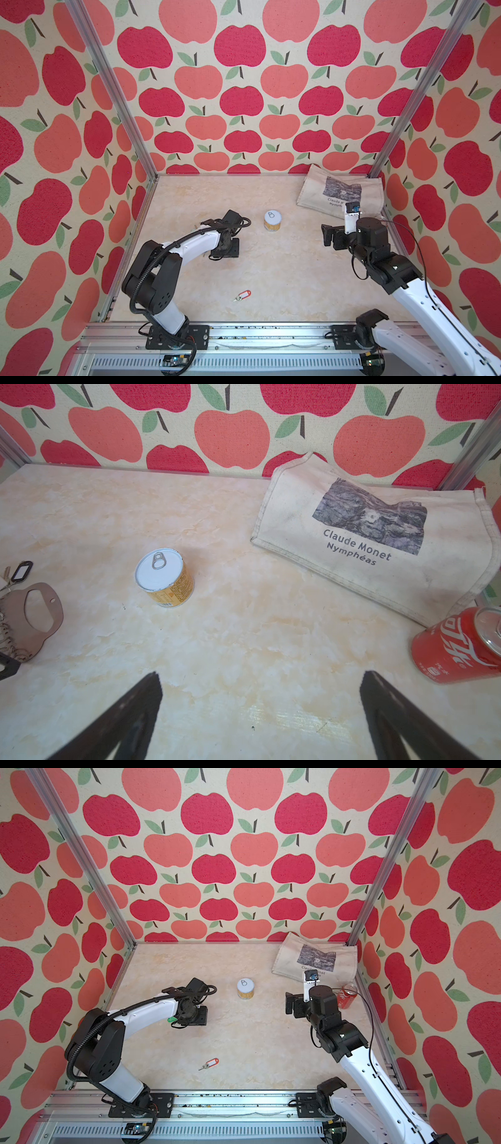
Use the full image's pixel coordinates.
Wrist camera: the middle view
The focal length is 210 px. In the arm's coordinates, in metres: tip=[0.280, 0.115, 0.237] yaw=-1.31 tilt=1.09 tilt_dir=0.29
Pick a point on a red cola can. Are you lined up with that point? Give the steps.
Red cola can: pixel (473, 644)
Going straight down, the gripper lands at: (267, 709)
Offset right in the image ≈ 0.214 m
Offset up in the image ≈ 0.047 m
Image right, in the arm's axes = (cos(yaw), sin(yaw)) = (cos(-1.31), sin(-1.31)) = (0.258, -0.966)
Image up, in the arm's axes = (-sin(yaw), cos(yaw)) = (0.966, 0.258)
Move = offset right × image right + offset up × image up = 0.214 × (0.258, -0.966) + 0.047 × (0.966, 0.258) = (0.101, -0.195) m
Target = tip + move = (0.280, 0.115) + (0.101, -0.195) = (0.381, -0.080) m
Distance to move = √(0.101² + (-0.195)²) = 0.220 m
Lined up (within 0.02 m)? 0.220 ≥ 0.02, so no
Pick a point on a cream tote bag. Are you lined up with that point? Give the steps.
Cream tote bag: pixel (379, 530)
Going straight down, the gripper lands at: (267, 709)
Offset right in the image ≈ 0.183 m
Offset up in the image ≈ 0.216 m
Image right, in the arm's axes = (cos(yaw), sin(yaw)) = (cos(-1.31), sin(-1.31)) = (0.258, -0.966)
Image up, in the arm's axes = (-sin(yaw), cos(yaw)) = (0.966, 0.258)
Move = offset right × image right + offset up × image up = 0.183 × (0.258, -0.966) + 0.216 × (0.966, 0.258) = (0.256, -0.121) m
Target = tip + move = (0.280, 0.115) + (0.256, -0.121) = (0.536, -0.006) m
Distance to move = √(0.256² + (-0.121)²) = 0.283 m
Lined up (within 0.02 m)? 0.283 ≥ 0.02, so no
